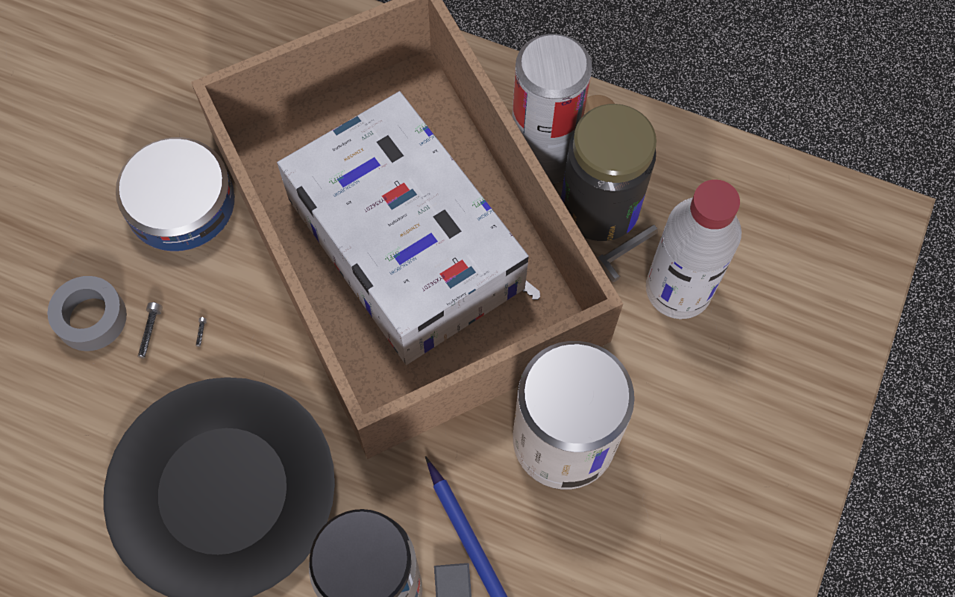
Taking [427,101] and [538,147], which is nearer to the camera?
[538,147]

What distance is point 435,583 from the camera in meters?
0.78

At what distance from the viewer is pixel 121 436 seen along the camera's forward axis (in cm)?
82.7

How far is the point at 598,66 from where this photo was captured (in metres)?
1.80

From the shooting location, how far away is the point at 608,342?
0.85 m

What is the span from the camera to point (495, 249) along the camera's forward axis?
0.81m

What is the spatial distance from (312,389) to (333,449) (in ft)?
0.16

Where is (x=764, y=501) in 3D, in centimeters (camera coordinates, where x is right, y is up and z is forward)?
(20.3, -14.3, 81.2)

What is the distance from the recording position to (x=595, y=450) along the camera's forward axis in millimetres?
719

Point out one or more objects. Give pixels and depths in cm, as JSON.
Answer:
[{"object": "hex key", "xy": [623, 250], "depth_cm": 87.9}]

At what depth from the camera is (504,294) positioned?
847mm

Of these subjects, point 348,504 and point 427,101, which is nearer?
point 348,504

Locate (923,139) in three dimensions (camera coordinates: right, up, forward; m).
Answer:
(0.680, 0.243, 1.750)

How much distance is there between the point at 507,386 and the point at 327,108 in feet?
0.92

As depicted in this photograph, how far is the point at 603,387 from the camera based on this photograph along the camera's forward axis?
728mm

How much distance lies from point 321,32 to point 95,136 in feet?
0.68

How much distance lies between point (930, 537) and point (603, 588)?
35.35 inches

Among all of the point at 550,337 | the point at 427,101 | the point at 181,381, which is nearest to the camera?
the point at 550,337
